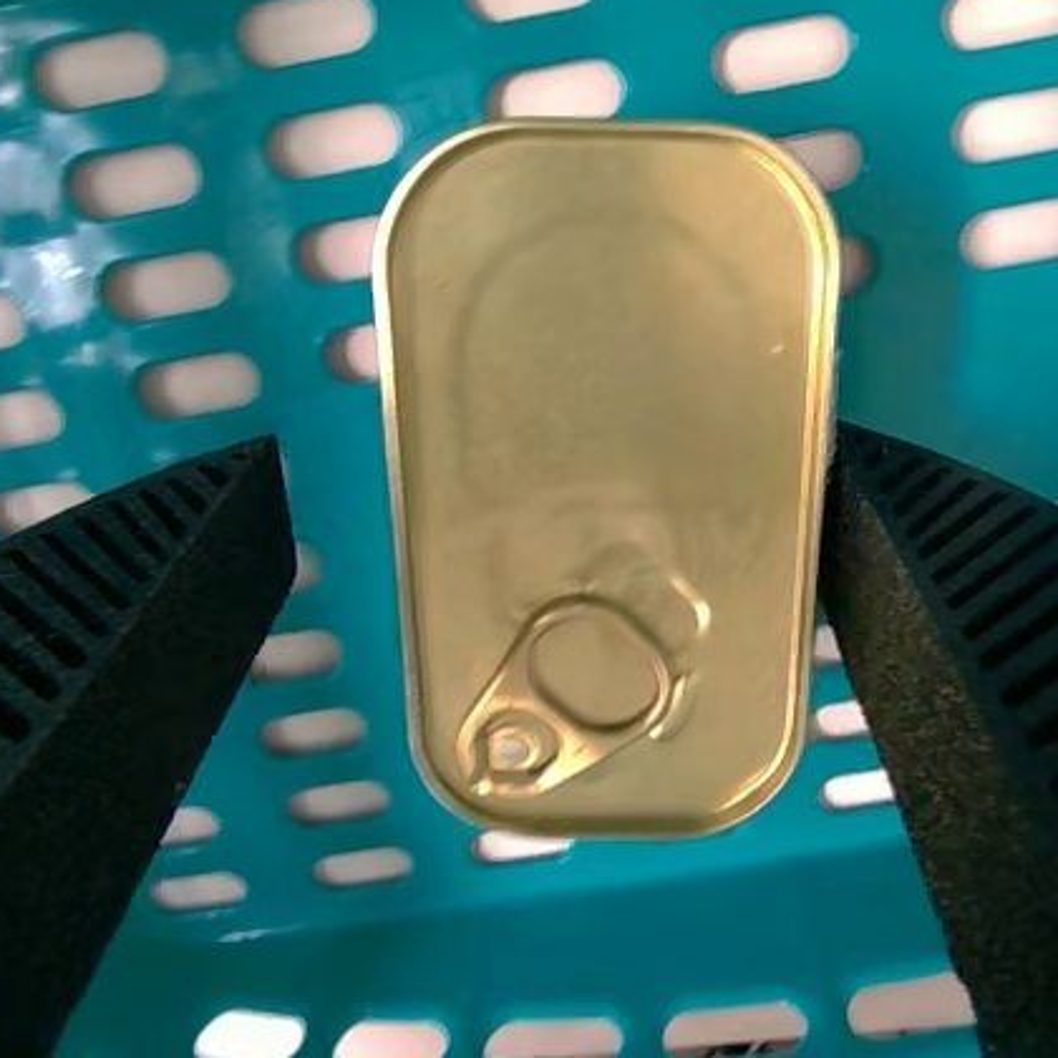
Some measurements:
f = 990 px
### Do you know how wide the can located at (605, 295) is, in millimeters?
56 millimetres

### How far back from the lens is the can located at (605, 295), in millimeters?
120 millimetres

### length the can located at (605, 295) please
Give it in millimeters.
99 millimetres

